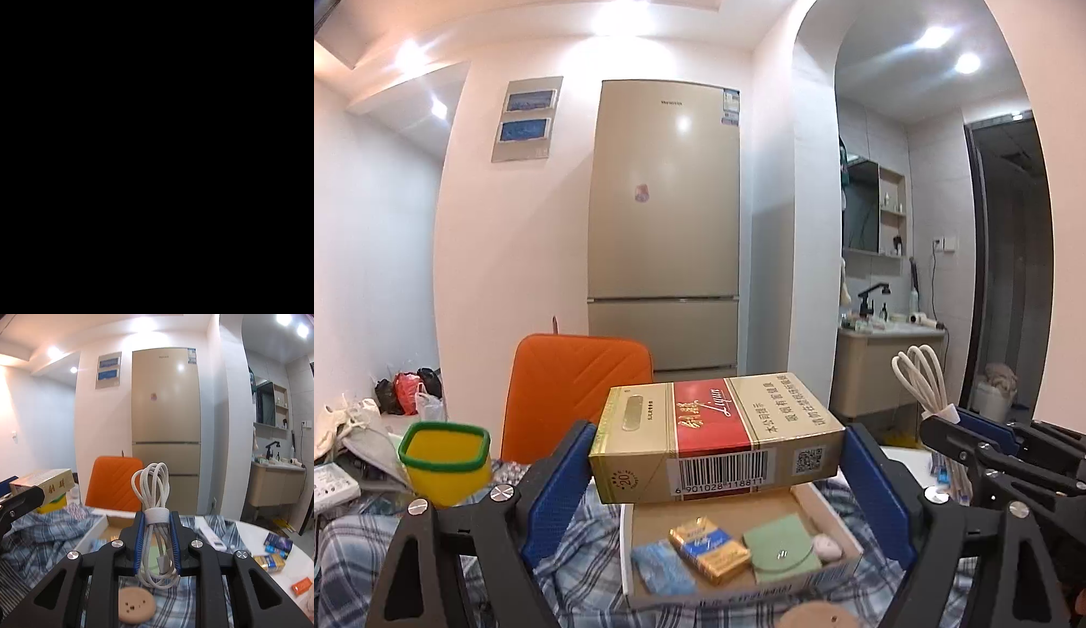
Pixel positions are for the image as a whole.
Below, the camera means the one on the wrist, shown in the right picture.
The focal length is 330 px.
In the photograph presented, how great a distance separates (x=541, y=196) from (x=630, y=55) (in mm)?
937

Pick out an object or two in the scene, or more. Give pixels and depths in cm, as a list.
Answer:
- shallow open cardboard box [847, 561]: 24.1 cm
- blue checked cloth [576, 546]: 28.9 cm

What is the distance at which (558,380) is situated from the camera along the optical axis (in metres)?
0.672

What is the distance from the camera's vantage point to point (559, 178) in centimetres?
143.1

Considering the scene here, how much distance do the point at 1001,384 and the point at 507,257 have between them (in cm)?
313.2

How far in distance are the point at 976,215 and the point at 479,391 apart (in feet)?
9.775

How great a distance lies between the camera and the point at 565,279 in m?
1.497

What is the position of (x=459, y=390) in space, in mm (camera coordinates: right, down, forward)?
(-1295, 383, 1412)

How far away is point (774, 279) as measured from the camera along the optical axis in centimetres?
146.1

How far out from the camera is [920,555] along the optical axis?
0.044 m

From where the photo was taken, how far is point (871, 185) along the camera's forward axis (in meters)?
1.741

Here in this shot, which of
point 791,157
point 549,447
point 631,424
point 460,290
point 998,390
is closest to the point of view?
point 631,424

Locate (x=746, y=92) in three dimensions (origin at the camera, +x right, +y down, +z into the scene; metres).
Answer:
(0.246, -1.278, 1.596)

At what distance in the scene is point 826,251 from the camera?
1311mm

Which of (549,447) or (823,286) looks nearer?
(549,447)

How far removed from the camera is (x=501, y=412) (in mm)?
1482

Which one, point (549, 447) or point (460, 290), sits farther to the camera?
point (460, 290)

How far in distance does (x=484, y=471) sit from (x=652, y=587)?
0.260m
